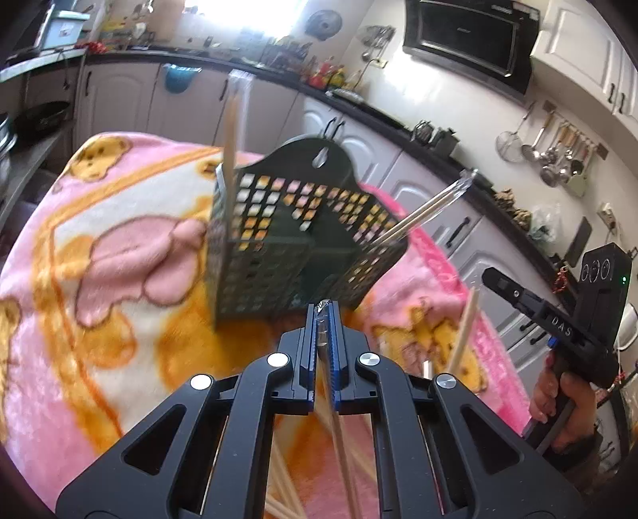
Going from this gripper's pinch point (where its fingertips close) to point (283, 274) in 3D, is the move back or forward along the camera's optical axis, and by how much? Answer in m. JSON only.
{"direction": "forward", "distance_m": 0.058}

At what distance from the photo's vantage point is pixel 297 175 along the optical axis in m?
0.210

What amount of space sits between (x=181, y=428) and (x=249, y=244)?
0.119m

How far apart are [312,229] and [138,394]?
22.2cm

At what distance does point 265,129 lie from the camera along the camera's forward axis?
52.29 inches

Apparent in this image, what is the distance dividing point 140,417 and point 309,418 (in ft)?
0.452

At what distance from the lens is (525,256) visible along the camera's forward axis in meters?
0.537

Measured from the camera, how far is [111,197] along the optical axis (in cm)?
24.4

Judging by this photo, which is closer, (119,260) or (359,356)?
(359,356)

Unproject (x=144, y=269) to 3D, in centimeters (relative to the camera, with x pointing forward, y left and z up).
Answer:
(20.2, 17.5, -1.5)

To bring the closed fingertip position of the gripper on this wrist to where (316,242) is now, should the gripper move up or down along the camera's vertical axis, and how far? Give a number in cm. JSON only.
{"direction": "up", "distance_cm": 4.7}

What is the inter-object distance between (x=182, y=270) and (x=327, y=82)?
1.783 metres

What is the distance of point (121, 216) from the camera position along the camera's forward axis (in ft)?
0.763

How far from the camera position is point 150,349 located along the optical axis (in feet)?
0.517

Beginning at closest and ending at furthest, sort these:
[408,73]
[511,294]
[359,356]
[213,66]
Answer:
1. [359,356]
2. [511,294]
3. [213,66]
4. [408,73]

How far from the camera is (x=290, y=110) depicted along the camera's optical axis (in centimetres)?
131.1

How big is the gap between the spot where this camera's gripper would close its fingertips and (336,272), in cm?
9.2

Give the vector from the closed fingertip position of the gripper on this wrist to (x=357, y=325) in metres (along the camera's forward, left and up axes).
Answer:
(0.146, -0.045, -0.048)

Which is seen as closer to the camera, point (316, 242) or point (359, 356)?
point (359, 356)

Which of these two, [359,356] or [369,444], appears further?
[369,444]

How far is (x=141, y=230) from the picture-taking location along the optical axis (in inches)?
9.28

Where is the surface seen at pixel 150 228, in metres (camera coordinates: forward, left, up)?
(0.245, 0.202, 0.032)

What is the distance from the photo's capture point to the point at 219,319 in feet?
0.662

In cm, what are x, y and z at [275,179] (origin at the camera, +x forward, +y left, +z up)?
(20.3, 3.7, 6.5)

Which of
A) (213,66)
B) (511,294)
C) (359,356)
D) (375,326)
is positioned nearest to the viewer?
(359,356)

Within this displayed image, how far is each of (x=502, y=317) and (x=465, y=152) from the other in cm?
92.5

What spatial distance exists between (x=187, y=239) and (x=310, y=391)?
245mm
